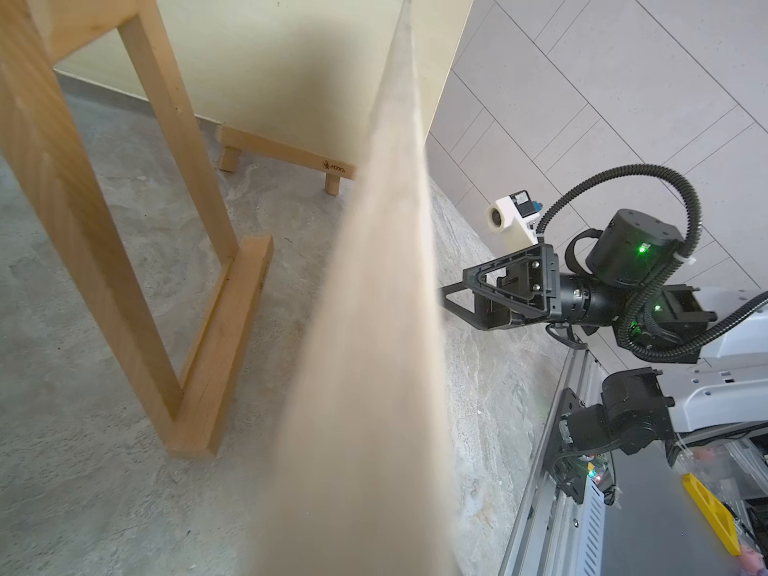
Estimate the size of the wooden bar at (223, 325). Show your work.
Physical size ~ 17.7 cm
Edges: (186, 457), (249, 236)
Size in the image = sqrt((249 - 186)**2 + (457 - 236)**2) = 230 px
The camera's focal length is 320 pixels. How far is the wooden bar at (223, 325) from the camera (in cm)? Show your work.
Depth = focal length * physical size / size in the image = 320 * 17.7 / 230 = 24.6 cm
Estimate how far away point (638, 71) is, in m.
0.563
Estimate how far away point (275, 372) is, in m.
0.301
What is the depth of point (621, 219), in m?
0.328
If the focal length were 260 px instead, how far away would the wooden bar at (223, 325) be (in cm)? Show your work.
Depth = focal length * physical size / size in the image = 260 * 17.7 / 230 = 20.0 cm
